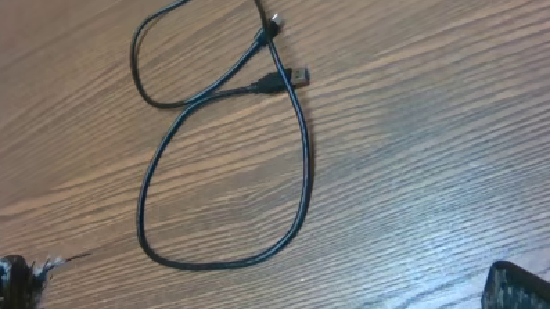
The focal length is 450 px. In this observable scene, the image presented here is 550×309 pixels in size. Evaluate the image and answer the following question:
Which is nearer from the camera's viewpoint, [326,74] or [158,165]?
[326,74]

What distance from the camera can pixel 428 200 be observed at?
27.9cm

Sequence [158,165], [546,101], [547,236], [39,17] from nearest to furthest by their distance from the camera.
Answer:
[547,236]
[546,101]
[158,165]
[39,17]

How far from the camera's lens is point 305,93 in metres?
0.35

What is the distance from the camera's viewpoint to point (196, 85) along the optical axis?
1.305ft

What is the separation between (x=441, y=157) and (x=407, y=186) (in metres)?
0.03

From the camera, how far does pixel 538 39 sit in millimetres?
289

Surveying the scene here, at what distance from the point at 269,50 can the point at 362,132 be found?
11.6 cm

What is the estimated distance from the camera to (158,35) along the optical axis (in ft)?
1.47

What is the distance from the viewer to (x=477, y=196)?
268mm

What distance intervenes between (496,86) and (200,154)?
221 mm

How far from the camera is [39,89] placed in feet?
1.63

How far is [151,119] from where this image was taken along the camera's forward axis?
0.40 m

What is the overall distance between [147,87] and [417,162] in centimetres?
26.0

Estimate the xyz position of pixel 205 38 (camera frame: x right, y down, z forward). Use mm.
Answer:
(-66, -111, 419)

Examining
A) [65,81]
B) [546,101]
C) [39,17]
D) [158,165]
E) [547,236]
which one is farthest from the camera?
[39,17]

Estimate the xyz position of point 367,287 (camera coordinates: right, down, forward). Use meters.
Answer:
(0.055, 0.078, 0.273)

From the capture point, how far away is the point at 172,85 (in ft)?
1.35

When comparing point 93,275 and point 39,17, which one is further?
point 39,17

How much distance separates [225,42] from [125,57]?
0.12 m

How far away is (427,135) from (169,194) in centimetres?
19.9

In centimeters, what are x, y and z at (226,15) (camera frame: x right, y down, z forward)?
(-4.6, -13.2, 41.9)

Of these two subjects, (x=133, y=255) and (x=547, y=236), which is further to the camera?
(x=133, y=255)
